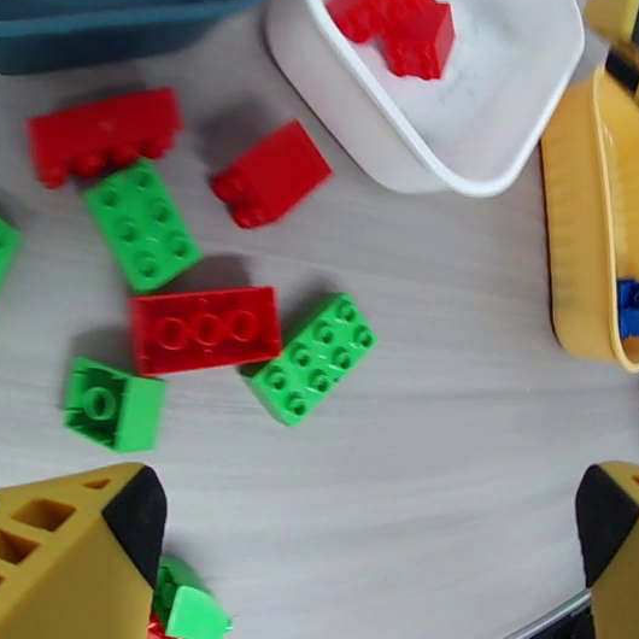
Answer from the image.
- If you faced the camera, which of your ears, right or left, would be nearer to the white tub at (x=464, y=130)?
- Left
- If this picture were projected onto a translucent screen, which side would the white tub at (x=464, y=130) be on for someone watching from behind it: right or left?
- Left
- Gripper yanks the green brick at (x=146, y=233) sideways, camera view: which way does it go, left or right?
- Right
